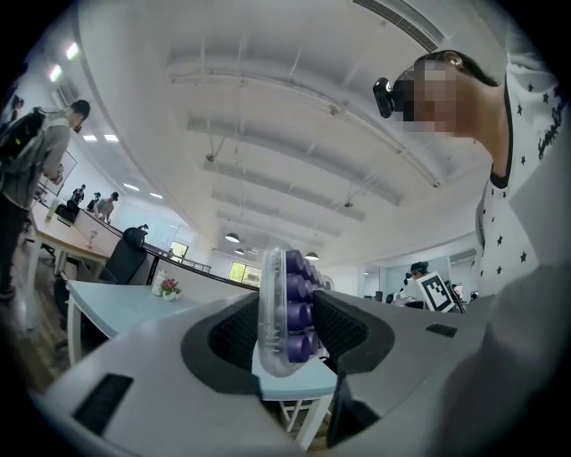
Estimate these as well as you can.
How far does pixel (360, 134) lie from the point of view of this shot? approx. 192.2 centimetres
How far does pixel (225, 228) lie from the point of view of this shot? approx. 631.0 centimetres
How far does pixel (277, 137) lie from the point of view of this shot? approx. 239.5 centimetres
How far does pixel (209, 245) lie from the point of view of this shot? approx. 593.5 centimetres
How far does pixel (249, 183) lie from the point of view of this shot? approx. 392.7 centimetres
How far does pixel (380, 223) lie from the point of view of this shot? approx. 364.7 centimetres
